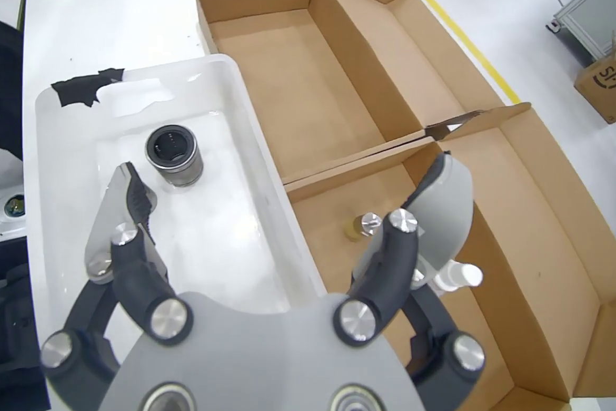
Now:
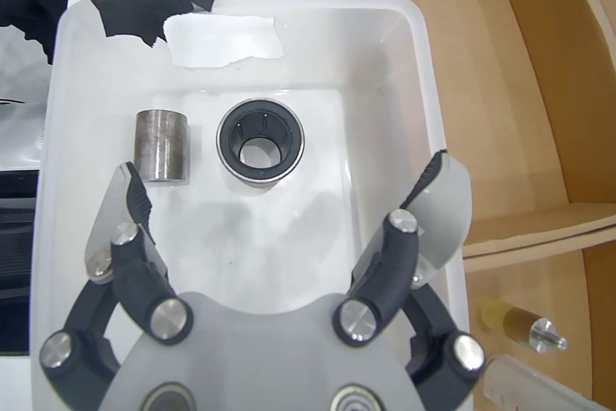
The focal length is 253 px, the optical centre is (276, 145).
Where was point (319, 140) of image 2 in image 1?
[214, 144]
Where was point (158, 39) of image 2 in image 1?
[94, 102]
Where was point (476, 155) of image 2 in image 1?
[318, 133]
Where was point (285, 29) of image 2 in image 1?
[168, 83]
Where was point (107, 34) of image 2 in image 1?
[62, 105]
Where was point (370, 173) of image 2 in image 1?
[246, 155]
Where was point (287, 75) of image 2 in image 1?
[183, 110]
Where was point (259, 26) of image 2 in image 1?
[153, 84]
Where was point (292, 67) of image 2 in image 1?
[184, 104]
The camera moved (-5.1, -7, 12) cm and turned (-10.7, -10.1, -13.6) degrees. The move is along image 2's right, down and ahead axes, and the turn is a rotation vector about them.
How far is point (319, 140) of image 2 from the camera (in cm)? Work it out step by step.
In image 1: (214, 144)
Lens distortion: small
Without the rotation = (214, 144) rotated by (10.7, 10.1, 13.6) degrees = (266, 88)
Shift in x = 266 − 319 = -53 px
Pixels from centre = 266 − 276 = -10 px
Depth = (focal length × move right − pixels from centre × move ahead) / shift = (253 × (-5.1) − (-10) × 12) / (-53) = (-1290.3 − (-120)) / (-53) = -1170.3 / (-53) = 22.1 cm
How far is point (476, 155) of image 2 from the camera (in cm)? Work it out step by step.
In image 1: (318, 133)
Lens distortion: too large to triangulate
Depth by eye ≈ 22.0 cm
